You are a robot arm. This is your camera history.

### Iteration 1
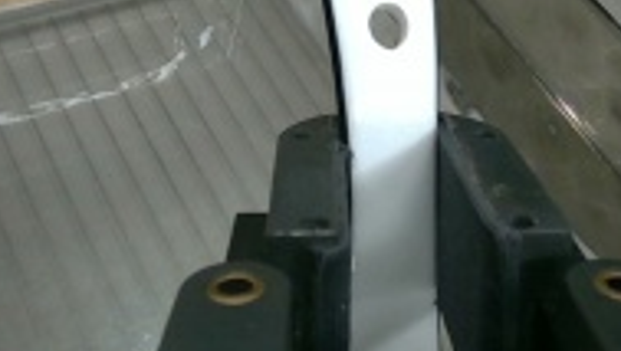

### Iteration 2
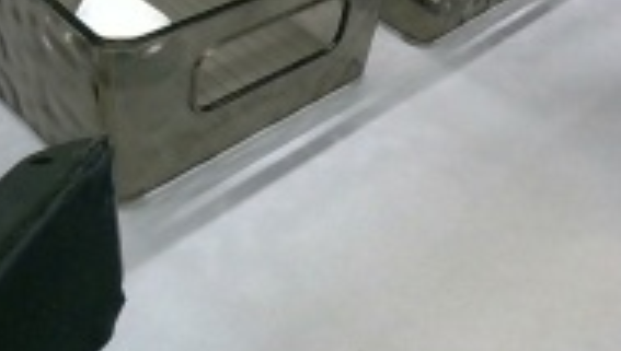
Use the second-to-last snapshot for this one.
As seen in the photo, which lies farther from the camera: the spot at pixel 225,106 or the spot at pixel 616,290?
spot at pixel 225,106
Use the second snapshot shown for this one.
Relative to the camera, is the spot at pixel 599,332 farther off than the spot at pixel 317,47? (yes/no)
no
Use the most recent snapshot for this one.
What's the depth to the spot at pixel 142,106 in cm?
24.3
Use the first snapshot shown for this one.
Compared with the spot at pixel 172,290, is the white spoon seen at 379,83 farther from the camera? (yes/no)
no
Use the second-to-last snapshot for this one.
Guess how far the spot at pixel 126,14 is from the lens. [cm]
26.3
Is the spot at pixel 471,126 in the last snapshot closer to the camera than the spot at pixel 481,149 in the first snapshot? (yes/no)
no
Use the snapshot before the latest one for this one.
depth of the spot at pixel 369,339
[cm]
9.1
